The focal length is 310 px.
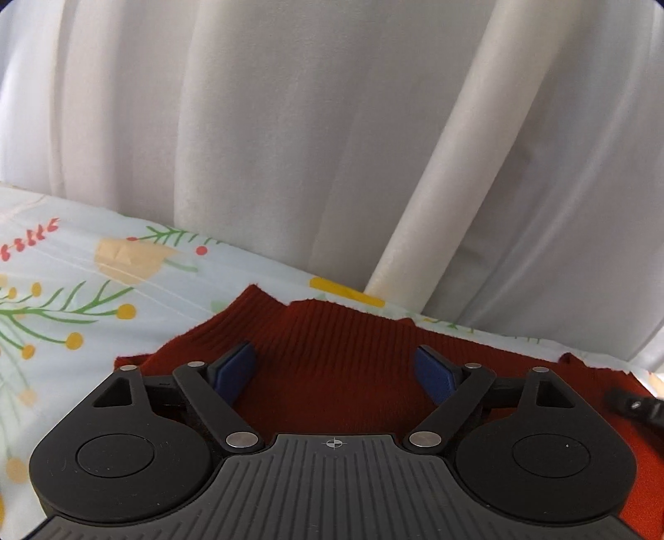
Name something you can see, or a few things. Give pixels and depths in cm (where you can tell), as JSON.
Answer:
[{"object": "floral sheet", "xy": [82, 290], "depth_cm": 15.5}, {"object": "rust-red ribbed knit garment", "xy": [332, 344]}, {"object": "white pleated curtain", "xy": [332, 145], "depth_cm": 21.8}]

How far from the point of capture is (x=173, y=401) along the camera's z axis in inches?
3.18

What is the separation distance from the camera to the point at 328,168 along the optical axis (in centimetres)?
22.9

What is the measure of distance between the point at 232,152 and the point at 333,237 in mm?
111

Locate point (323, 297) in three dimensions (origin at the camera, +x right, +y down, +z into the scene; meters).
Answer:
(-0.009, 0.016, 0.225)

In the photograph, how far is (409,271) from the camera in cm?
24.5

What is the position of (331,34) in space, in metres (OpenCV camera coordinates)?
(-0.003, -0.166, 0.167)

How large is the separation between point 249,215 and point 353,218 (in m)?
0.088

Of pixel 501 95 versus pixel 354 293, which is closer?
pixel 501 95

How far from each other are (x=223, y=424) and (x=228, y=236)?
0.719 feet

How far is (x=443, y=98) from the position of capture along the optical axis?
0.617ft

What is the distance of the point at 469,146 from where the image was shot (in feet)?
0.583

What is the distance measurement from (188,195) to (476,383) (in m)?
0.255

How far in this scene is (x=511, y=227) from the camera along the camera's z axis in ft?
0.820

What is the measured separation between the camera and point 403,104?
196mm

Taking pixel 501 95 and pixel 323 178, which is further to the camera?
pixel 323 178

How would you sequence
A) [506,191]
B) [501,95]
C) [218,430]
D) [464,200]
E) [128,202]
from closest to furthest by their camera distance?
[218,430] → [501,95] → [464,200] → [506,191] → [128,202]

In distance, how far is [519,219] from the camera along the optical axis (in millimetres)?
244
